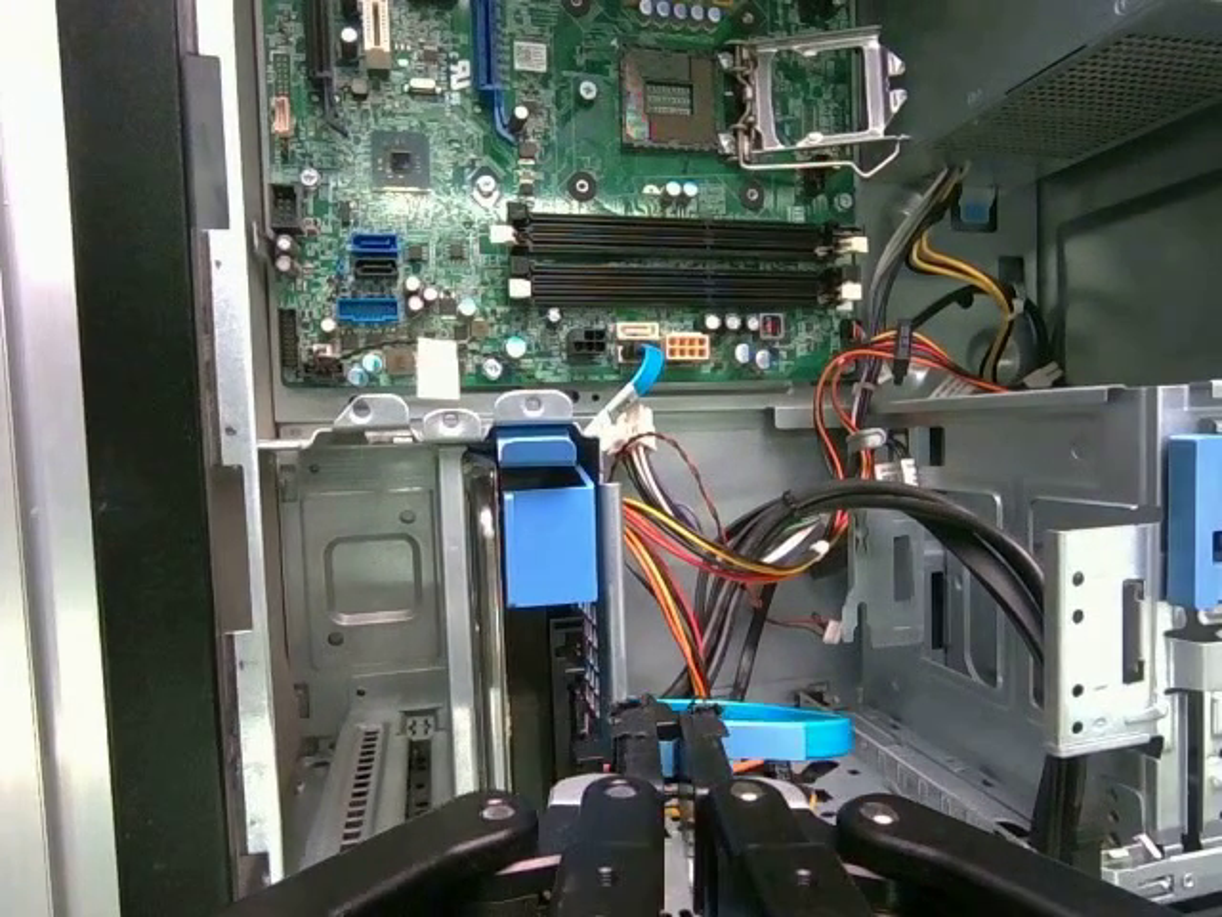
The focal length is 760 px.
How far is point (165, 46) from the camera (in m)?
0.134
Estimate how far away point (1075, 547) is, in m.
0.197
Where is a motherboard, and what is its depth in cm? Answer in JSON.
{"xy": [506, 182], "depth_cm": 30.4}
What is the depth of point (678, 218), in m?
0.317
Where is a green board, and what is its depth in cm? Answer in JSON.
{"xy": [562, 48], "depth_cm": 30.9}
